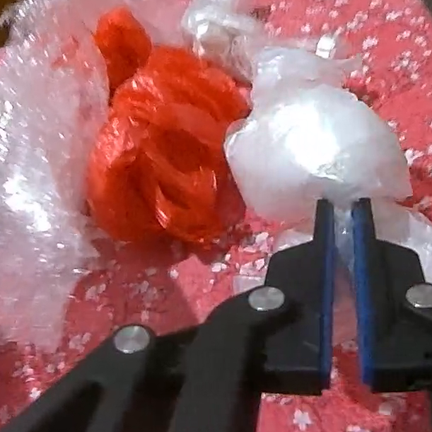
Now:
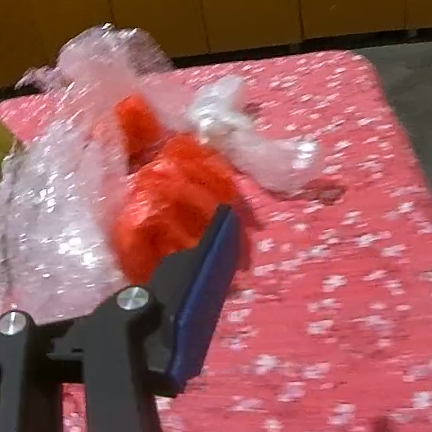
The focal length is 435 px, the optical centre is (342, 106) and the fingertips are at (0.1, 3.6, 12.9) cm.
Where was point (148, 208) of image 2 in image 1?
[122, 140]
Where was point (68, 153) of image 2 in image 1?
[28, 86]
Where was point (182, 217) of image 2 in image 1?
[167, 147]
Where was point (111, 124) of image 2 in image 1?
[87, 46]
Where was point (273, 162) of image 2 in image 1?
[286, 67]
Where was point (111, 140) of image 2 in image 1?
[87, 65]
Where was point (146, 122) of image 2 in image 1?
[131, 39]
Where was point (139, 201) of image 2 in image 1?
[112, 132]
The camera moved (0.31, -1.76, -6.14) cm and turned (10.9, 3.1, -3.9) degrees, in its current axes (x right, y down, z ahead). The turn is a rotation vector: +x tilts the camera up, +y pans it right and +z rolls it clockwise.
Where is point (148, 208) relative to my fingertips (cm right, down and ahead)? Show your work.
In image 1: (122, 140)
Lens distortion: significant, but it mostly cancels in the depth
Corrected for the turn = (122, 140) rotated by (-10.9, -3.1, 3.9) degrees = (79, 211)
Disparity in x = 79 − 148 = -69 px
Pixels from centre = 79 − 342 = -263 px
Depth = (focal length × move right − pixels from centre × move ahead) / disparity = (435 × 0.31 − (-263) × (-6.14)) / (-69) = (134.85 − 1614.82) / (-69) = -1479.97 / (-69) = 21.4 cm
Right of the camera ≈ -10.5 cm
Down from the camera ≈ 5.5 cm
From the fingertips = (right, down, depth) − fingertips = (-10.5, 5.5, 21.4) − (0.1, 3.6, 12.9) = (-10.6, 1.9, 8.5) cm
Between the fingers? no
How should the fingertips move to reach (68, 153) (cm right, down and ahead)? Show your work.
In image 1: (28, 86)
Lens distortion: too large to triangulate
Depth ≈ 22.0 cm
Right of the camera ≈ -16.2 cm
Down from the camera ≈ 2.8 cm
From the fingertips = (right, down, depth) − fingertips = (-16.2, 2.8, 22.0) − (0.1, 3.6, 12.9) = (-16.3, -0.8, 9.1) cm
Between the fingers? no
